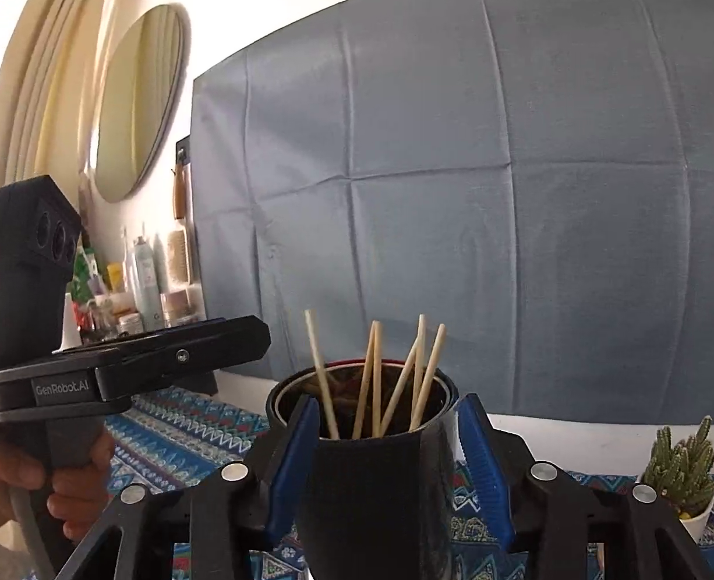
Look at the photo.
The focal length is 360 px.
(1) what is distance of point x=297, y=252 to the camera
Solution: Roughly 53.5 centimeters from the viewpoint.
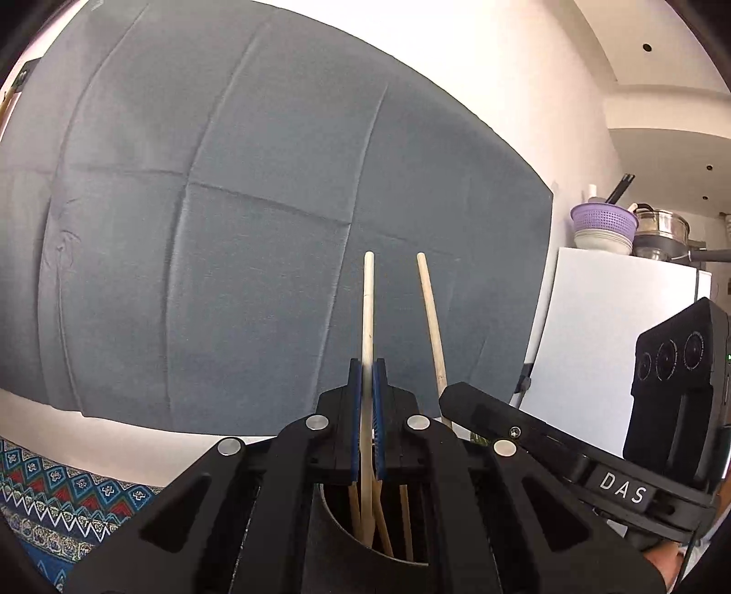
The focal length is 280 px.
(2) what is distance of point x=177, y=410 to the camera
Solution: Roughly 28.0 centimeters from the viewpoint.
